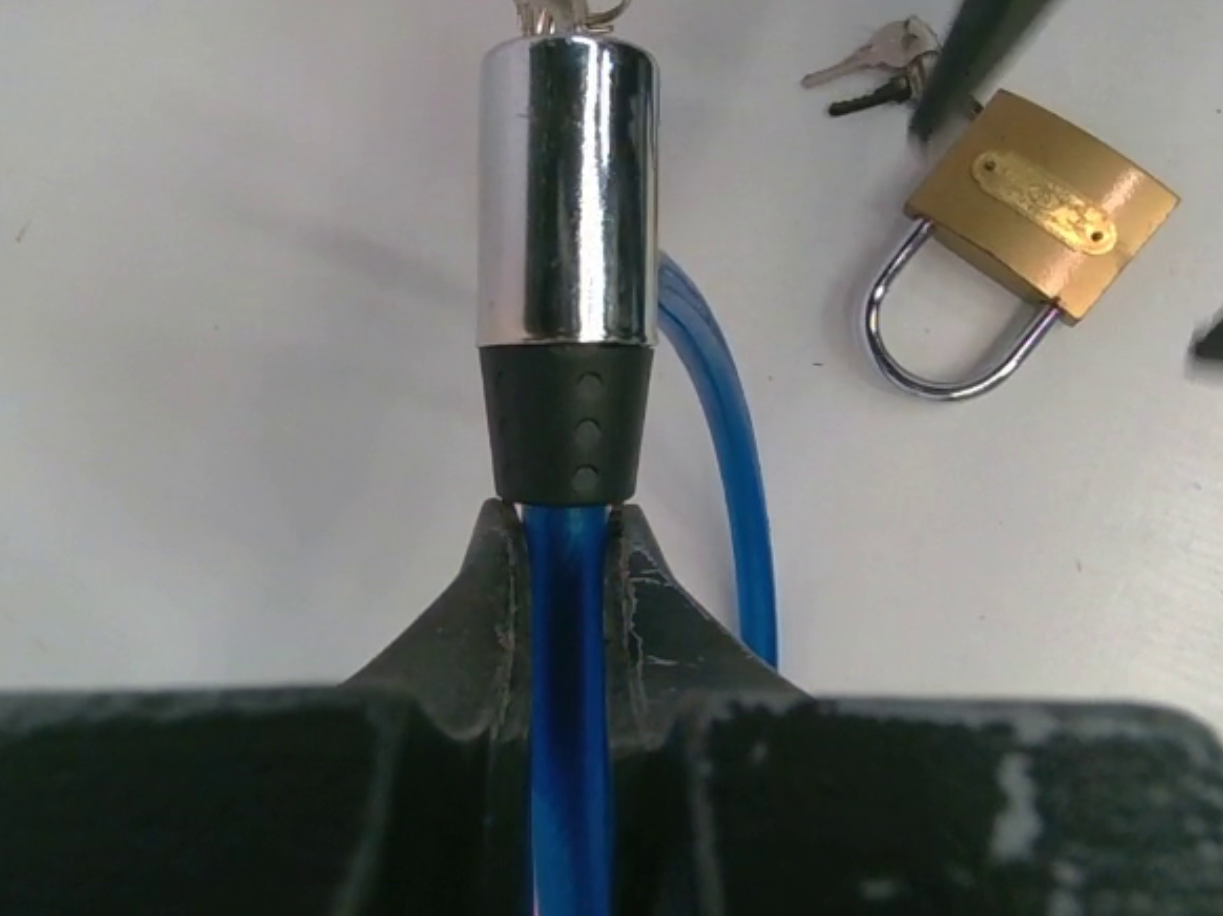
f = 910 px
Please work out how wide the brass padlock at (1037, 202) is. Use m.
about 0.065 metres
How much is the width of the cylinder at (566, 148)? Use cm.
about 2.2 centimetres
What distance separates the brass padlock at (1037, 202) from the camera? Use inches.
about 11.3 inches
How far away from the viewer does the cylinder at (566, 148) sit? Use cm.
about 11.1 centimetres
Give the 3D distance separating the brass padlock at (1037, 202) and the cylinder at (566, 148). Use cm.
about 23.1 centimetres
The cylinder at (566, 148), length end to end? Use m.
about 0.037 metres
